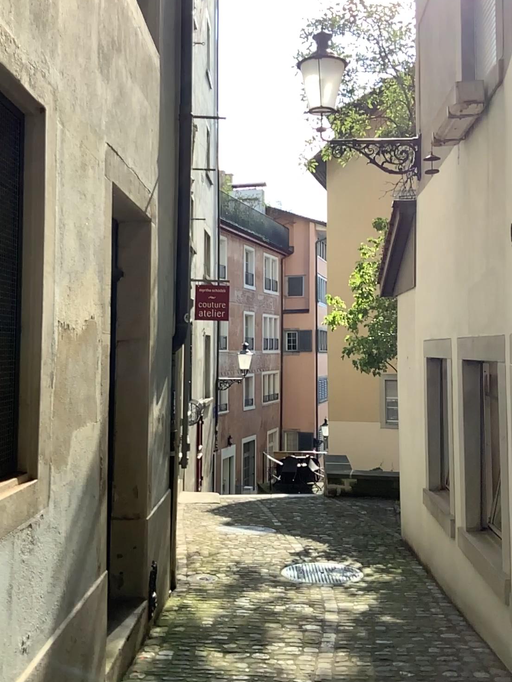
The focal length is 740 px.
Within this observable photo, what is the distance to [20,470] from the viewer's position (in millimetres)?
2545

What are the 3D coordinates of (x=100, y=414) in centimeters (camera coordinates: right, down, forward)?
(-71, 33, 341)

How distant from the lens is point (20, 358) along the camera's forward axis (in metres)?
2.55

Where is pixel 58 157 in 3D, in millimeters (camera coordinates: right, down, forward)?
(-746, -696, 2789)

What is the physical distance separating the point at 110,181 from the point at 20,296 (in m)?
1.38

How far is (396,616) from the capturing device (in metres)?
4.96

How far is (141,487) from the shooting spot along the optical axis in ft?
15.6

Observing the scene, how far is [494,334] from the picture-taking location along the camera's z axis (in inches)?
160

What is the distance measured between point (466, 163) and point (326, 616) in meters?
3.13

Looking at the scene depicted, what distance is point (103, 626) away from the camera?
12.0 ft

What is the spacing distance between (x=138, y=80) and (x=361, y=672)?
354cm

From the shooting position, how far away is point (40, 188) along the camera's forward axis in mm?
2658

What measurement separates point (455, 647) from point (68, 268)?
3153 mm

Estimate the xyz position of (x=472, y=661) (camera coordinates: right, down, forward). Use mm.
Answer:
(1193, 1761, 4159)

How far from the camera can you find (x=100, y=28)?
349 centimetres

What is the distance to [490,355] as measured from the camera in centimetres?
416
